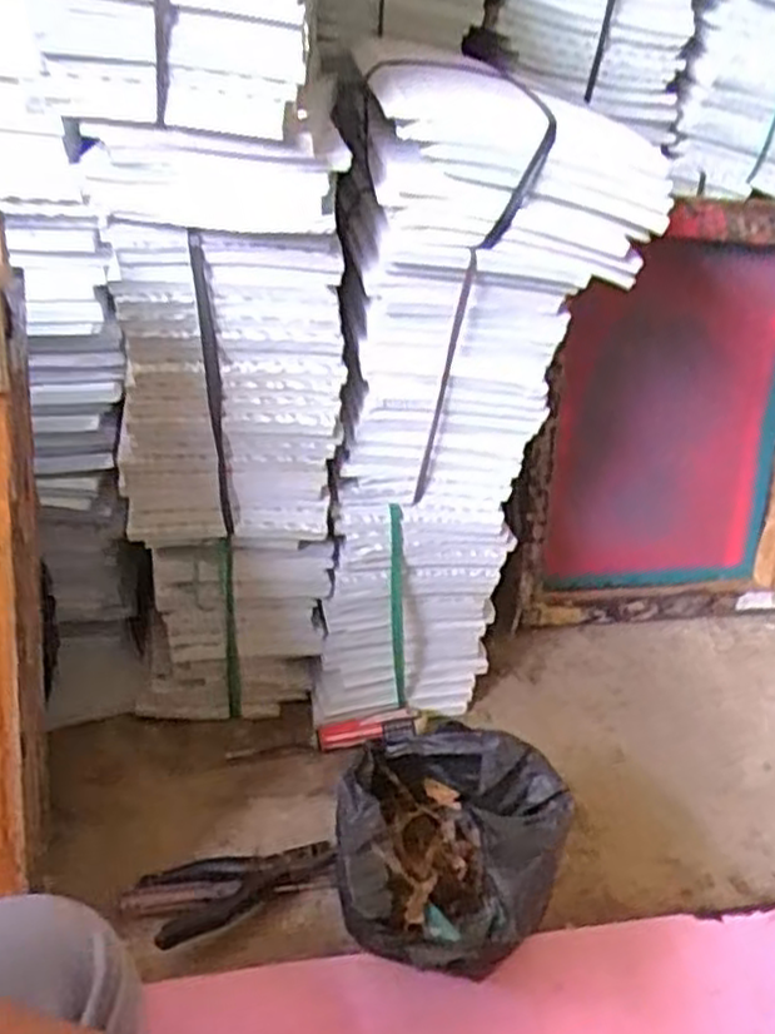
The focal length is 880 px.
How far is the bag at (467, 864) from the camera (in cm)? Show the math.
Edges: (452, 723), (454, 975)
Physical size ≈ 18.9 cm
Size in pixels = √((454 - 452)² + (975 - 723)²) = 252 px
Depth = focal length · physical size / size in pixels = 880 · 18.9 / 252 = 66.0 cm
